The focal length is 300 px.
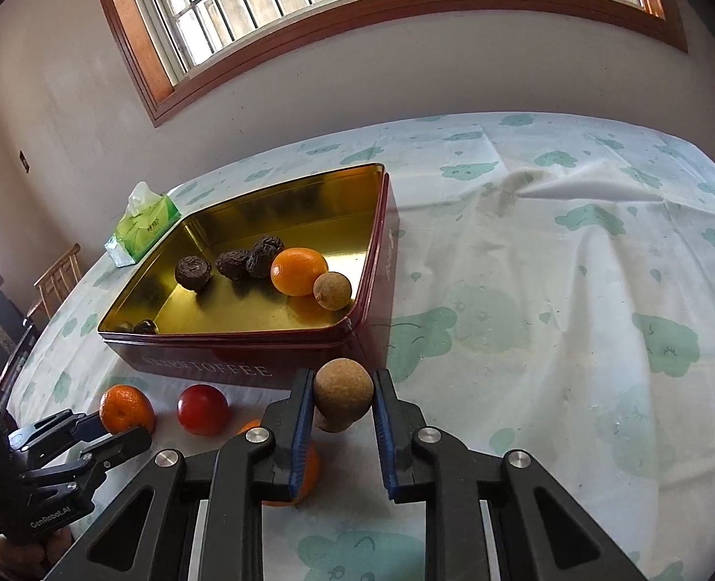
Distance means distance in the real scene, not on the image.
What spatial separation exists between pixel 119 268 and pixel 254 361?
18.93 inches

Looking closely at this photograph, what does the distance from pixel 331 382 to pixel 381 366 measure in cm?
5.3

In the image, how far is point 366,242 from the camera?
0.24 metres

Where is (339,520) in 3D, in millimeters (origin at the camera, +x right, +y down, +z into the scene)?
(-7, 99, 103)

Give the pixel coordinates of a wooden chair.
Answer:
[58, 282]

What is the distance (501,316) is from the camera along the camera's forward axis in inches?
6.09

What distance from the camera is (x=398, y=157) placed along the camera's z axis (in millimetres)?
371

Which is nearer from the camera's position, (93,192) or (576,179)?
(576,179)

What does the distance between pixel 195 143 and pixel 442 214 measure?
0.87 meters

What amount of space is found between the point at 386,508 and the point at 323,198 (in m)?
0.24

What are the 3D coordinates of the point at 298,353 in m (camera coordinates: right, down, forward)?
(-0.026, 0.028, 0.129)

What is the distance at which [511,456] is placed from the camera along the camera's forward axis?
0.06 m

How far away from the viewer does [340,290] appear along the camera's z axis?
18.3 cm

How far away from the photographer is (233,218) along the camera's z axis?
0.30m

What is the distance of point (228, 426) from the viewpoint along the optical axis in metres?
0.15

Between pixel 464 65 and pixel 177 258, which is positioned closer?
pixel 177 258

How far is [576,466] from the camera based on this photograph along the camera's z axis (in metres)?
0.09

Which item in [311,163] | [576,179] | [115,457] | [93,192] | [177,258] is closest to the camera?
[115,457]

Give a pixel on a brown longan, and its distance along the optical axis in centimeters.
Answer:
(343,387), 10.2 centimeters
